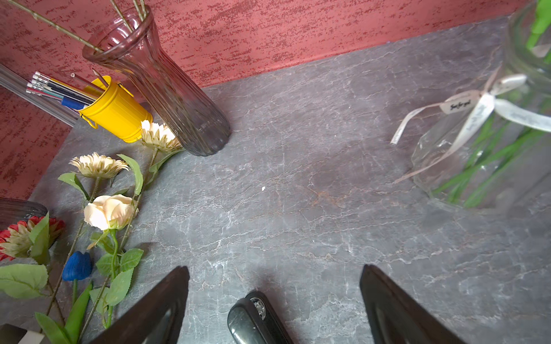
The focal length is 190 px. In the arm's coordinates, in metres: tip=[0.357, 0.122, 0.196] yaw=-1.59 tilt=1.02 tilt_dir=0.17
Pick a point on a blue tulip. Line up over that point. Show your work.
Blue tulip: pixel (77, 270)
Spot straight below the gripper: (315, 286)
Gap right in the picture ≈ -0.403 m
Gap up in the picture ≈ 0.021 m
Picture right, in the arm's axes = (cos(yaw), sin(yaw)) = (cos(-1.59), sin(-1.59)) = (-0.019, -1.000)
Picture up, in the arm's axes = (-sin(yaw), cos(yaw)) = (1.000, -0.019)
Move = gap right · picture right + gap up · picture up = -0.403 · (-0.019, -1.000) + 0.021 · (1.000, -0.019) = (0.029, 0.403) m
Target = tip + move = (0.357, 0.122) + (0.029, 0.403) = (0.386, 0.525) m
Distance to move = √(0.029² + 0.403²) = 0.404 m
Already lined up (within 0.02 m)? 0.404 ≥ 0.02, so no
